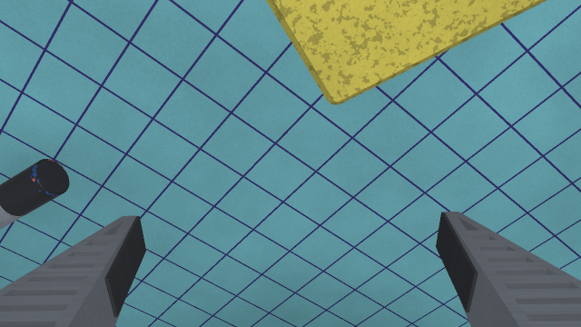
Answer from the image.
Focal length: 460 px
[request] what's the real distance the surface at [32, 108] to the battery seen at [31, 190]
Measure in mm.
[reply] About 29 millimeters.
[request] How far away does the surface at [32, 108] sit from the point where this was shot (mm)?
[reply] About 159 millimeters.
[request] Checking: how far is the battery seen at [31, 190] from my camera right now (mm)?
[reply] About 162 millimeters.
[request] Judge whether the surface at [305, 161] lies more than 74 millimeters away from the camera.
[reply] Yes.
